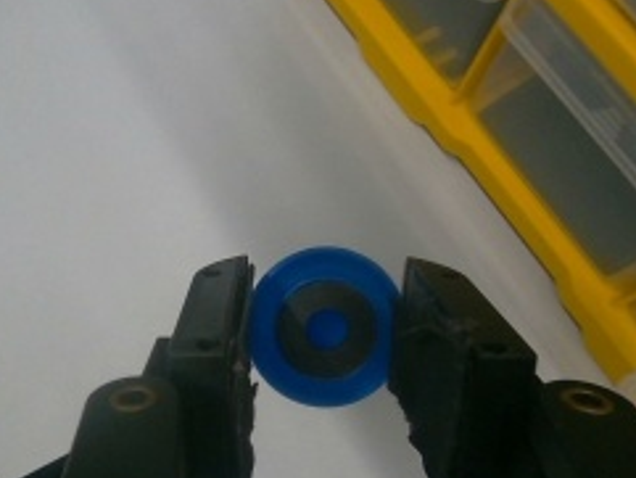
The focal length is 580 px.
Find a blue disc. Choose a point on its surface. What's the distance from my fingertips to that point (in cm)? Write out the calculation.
Where the fingertips would meet: at (313, 310), depth ≈ 11.2 cm
Blue disc: at (325, 297), depth ≈ 8.7 cm
Forward = object depth - fingertip depth = 8.7 - 11.2 = -2.5 cm
Right of the fingertips ≈ 0.0 cm
Down from the fingertips ≈ -0.3 cm
Straight-line distance = √(forward² + right² + down²) = √((-2.5)² + 0.0² + (-0.3)²) = 2.5 cm
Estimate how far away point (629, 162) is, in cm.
19.9
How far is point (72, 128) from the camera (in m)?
0.306
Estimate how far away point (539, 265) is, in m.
0.290
